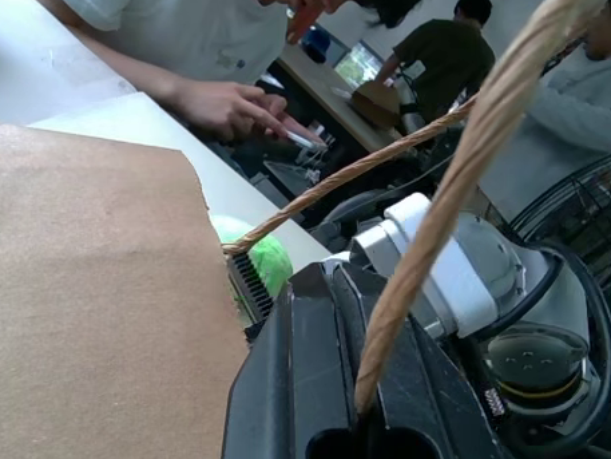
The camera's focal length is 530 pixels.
**Give a pixel on a twine handle, and its distance along the optical axis in cm.**
468,158, 5.8cm

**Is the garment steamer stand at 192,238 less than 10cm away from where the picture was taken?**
no garment steamer stand in this image

